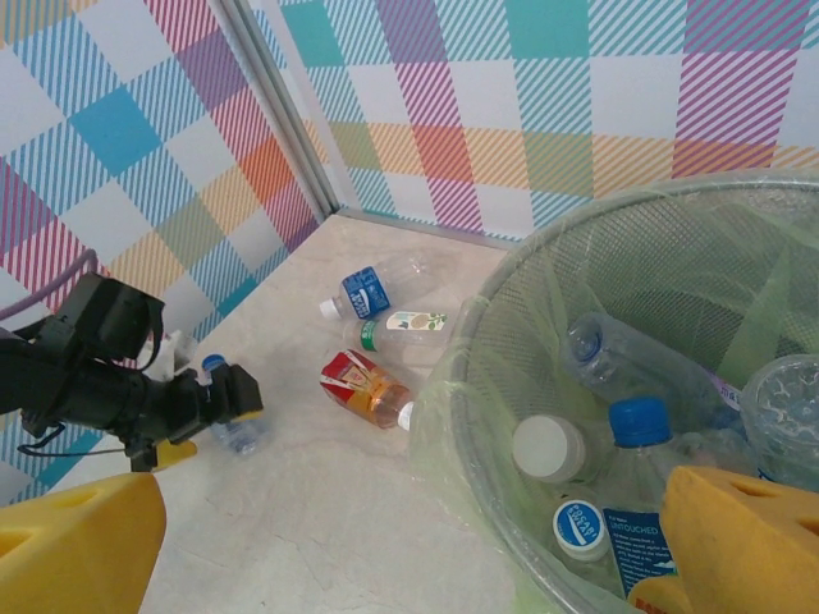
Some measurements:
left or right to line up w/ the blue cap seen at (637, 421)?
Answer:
right
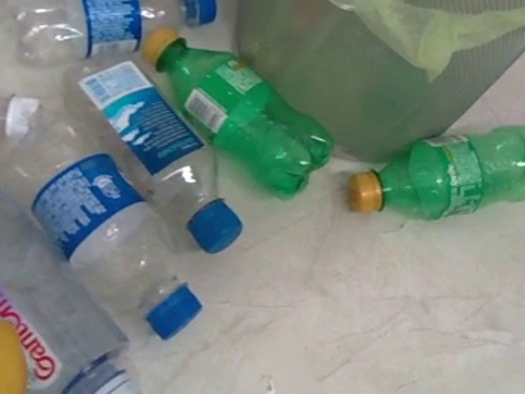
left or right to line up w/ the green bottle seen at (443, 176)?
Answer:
right
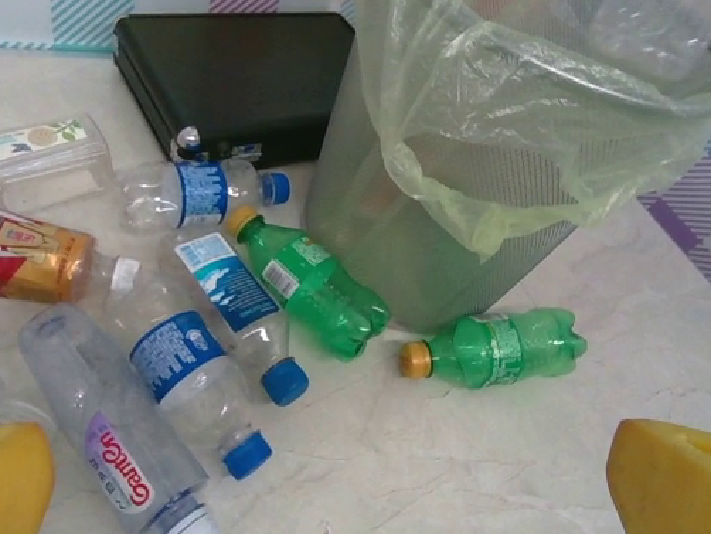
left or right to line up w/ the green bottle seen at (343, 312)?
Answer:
right
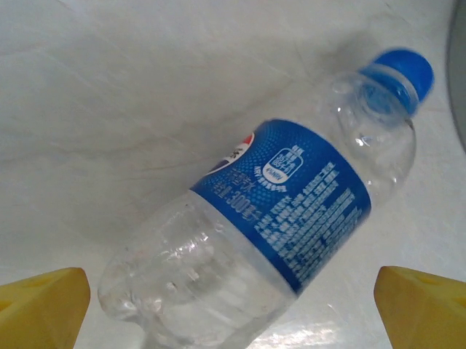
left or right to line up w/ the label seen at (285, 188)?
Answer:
right
